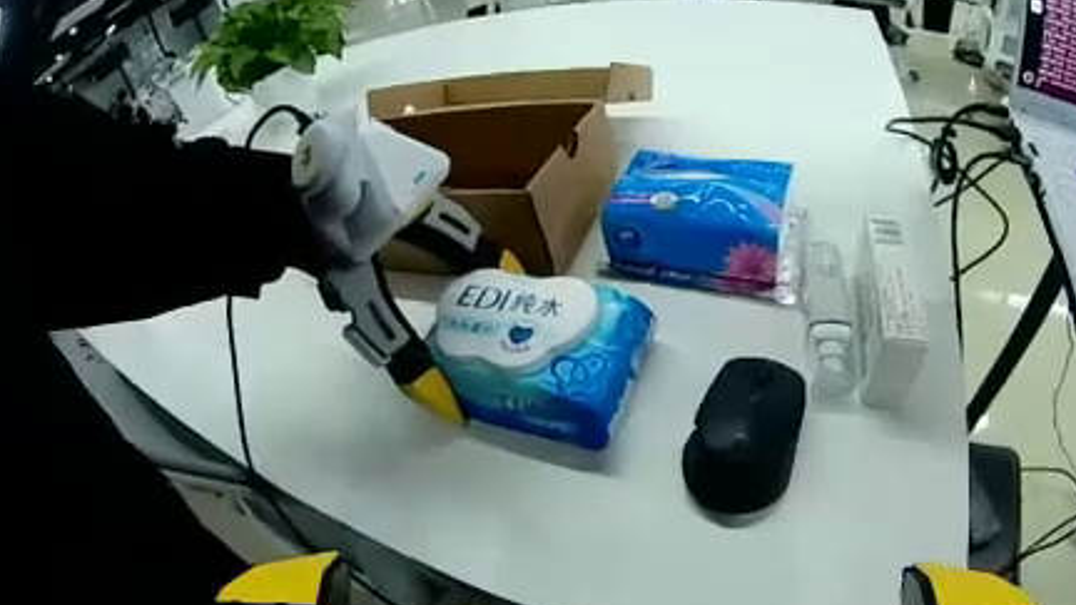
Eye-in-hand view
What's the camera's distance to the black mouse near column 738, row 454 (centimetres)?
26.2 cm
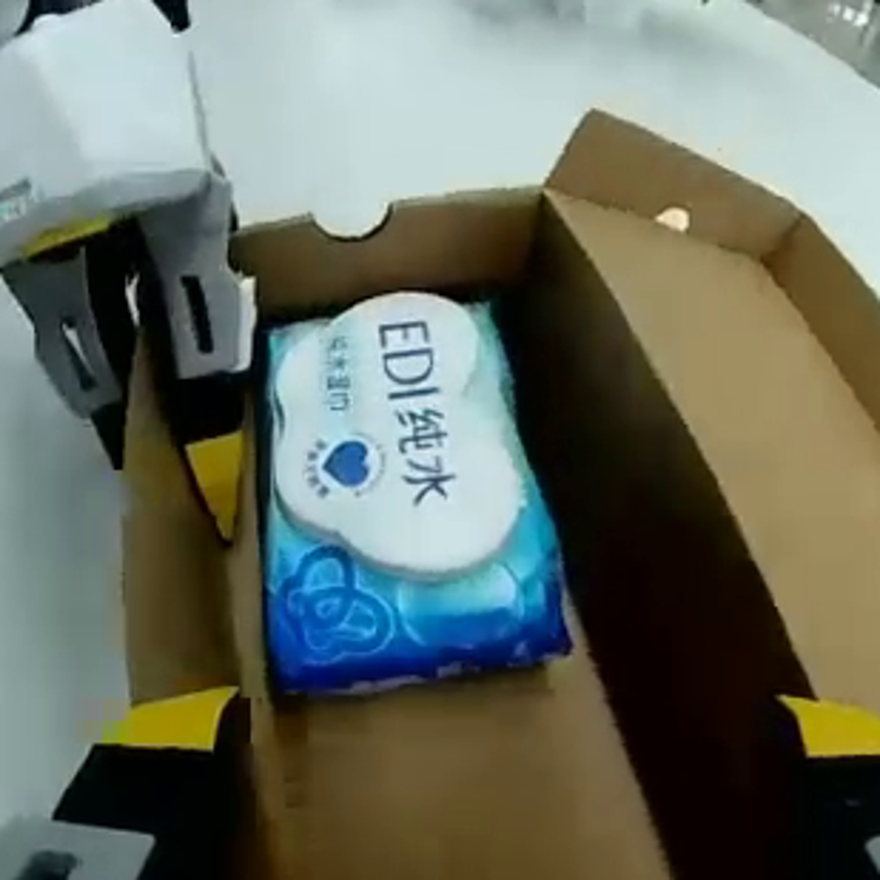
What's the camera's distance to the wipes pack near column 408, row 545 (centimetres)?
16.3 cm
